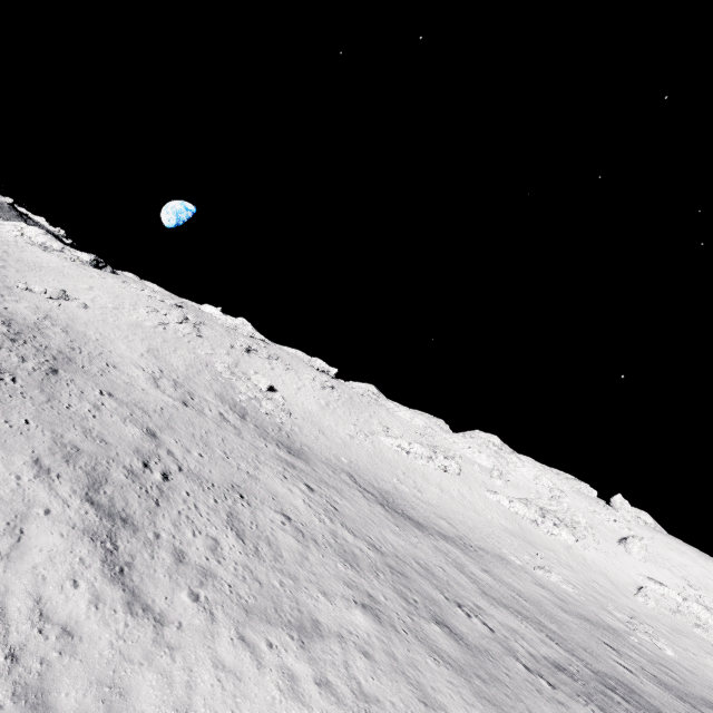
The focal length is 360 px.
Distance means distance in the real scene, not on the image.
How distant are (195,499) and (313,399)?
32.7 meters

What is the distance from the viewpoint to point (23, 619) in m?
7.83

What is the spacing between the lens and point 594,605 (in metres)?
32.2

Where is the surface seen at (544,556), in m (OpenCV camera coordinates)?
(20.12, 21.44, 38.22)

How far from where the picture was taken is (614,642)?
26.3m

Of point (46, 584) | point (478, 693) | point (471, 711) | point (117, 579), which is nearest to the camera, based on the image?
point (46, 584)

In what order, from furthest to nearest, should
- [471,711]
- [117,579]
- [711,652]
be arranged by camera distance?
1. [711,652]
2. [471,711]
3. [117,579]

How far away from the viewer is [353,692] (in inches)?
400

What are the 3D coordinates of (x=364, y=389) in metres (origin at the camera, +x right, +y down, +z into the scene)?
(1.57, 6.16, 66.81)

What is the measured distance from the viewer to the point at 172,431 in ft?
67.3

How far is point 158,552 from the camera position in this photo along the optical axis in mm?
11695

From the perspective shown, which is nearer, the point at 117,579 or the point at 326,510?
the point at 117,579

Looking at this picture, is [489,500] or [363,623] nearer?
[363,623]

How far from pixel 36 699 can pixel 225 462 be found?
45.1 ft

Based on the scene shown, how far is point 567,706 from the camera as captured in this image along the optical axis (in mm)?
13867

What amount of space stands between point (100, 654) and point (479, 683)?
12.4 metres

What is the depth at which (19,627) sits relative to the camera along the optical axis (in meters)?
7.65

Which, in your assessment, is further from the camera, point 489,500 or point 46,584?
point 489,500

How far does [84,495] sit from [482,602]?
67.1ft

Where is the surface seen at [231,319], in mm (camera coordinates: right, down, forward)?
(-22742, -6772, 64688)

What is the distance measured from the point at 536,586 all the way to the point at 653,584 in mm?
21374

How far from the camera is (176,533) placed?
511 inches

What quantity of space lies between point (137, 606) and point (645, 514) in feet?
239
